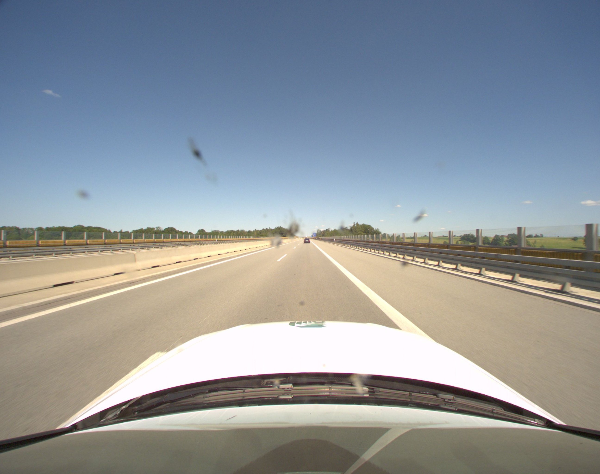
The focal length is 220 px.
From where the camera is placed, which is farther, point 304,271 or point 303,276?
point 304,271

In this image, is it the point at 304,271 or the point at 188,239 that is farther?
the point at 188,239

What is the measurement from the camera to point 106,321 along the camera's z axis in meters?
4.37

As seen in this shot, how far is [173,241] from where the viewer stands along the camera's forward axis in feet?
123

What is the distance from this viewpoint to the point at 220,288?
23.3ft

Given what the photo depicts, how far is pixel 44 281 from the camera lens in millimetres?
6415

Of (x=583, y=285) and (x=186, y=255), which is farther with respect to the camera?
(x=186, y=255)

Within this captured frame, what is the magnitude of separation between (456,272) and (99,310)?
11129mm

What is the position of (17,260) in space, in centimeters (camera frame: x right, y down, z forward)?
(-2197, 189, 1722)

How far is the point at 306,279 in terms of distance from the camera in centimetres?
827

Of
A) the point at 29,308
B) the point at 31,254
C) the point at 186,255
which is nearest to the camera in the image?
the point at 29,308

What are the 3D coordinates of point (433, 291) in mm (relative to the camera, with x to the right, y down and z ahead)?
(3534, 1504, 6123)

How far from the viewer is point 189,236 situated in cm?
4287

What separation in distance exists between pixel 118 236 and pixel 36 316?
2727 centimetres

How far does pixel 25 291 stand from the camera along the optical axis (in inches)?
232

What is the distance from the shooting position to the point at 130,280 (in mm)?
8194

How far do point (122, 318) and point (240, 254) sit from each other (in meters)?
17.2

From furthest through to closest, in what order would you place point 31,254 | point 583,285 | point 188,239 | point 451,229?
point 188,239 → point 31,254 → point 451,229 → point 583,285

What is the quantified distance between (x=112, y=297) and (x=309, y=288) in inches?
218

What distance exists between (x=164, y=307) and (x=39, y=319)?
7.66 ft

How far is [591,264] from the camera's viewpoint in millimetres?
5167

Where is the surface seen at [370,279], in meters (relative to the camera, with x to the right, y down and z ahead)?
(2.36, 1.54, 8.05)

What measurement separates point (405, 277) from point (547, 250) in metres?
4.35
